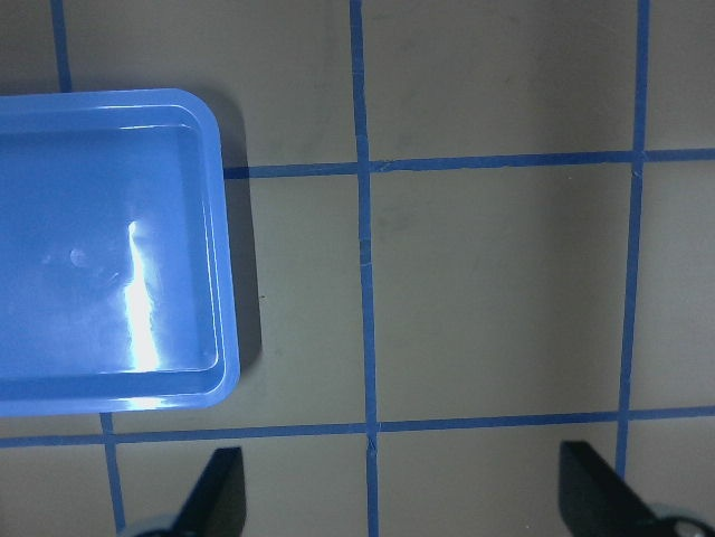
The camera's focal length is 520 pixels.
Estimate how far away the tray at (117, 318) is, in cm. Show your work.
Actual span ≈ 26.6 cm
Opposite edges: (105, 91), (120, 410)
Span in the image = √((120 - 105)² + (410 - 91)²) = 319 px
Distance from the camera = focal length · actual span / span in the image = 520 · 26.6 / 319 = 43.4 cm
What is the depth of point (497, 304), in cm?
47.1
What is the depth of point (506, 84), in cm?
43.6
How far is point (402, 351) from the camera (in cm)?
47.7
